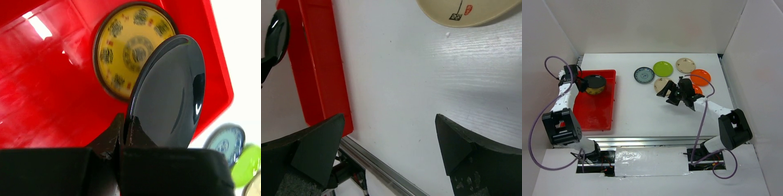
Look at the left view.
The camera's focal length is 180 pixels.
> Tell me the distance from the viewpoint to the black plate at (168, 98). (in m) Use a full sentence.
The distance between the lens and the black plate at (168, 98) is 0.174 meters.
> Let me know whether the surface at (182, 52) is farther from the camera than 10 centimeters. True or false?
True
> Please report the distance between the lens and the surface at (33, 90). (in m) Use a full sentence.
The distance from the camera to the surface at (33, 90) is 0.231 meters.
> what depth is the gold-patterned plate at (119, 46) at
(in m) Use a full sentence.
The gold-patterned plate at (119, 46) has a depth from the camera of 0.254 meters.
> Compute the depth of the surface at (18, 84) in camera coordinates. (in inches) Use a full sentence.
The distance from the camera to the surface at (18, 84) is 8.7 inches.
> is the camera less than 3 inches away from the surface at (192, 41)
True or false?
False
